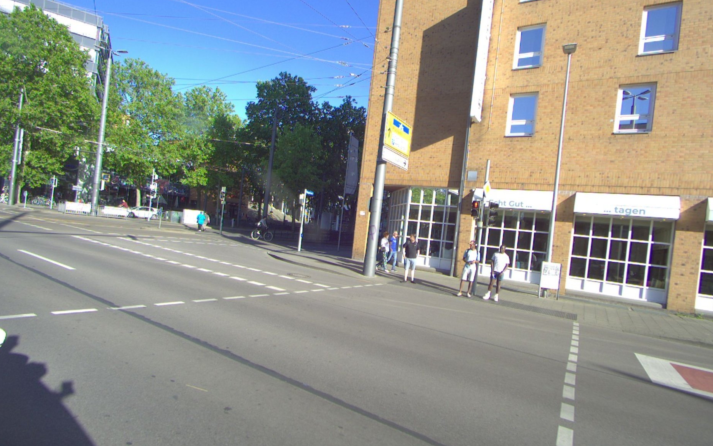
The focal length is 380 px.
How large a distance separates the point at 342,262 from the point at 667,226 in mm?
12716

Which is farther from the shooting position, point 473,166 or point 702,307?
point 473,166

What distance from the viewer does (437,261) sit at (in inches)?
696

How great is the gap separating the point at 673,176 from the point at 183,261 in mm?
16834

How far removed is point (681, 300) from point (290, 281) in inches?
519

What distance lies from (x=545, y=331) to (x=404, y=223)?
37.5 ft

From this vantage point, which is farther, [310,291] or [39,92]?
[39,92]

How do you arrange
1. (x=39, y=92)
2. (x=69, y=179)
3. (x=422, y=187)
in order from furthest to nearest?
(x=69, y=179) → (x=39, y=92) → (x=422, y=187)

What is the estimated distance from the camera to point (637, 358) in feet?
22.3

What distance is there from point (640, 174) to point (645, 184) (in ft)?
1.20

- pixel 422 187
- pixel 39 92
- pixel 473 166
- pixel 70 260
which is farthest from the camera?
pixel 39 92

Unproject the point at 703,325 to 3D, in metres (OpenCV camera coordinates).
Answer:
(10.31, 2.93, 11.05)

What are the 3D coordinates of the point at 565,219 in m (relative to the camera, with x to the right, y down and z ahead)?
(8.21, -0.13, 14.76)

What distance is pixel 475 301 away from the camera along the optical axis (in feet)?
38.4

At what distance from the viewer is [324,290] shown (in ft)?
33.4

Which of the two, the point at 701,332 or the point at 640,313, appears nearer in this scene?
the point at 701,332

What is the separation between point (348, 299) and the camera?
30.2ft

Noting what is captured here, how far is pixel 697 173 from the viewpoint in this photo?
12.8 meters

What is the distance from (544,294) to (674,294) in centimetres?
422

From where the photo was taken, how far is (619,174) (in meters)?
13.9

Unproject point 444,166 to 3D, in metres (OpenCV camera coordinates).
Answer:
(4.09, -2.50, 17.62)

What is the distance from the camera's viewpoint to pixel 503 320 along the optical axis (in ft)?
29.3

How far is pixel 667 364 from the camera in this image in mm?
6569
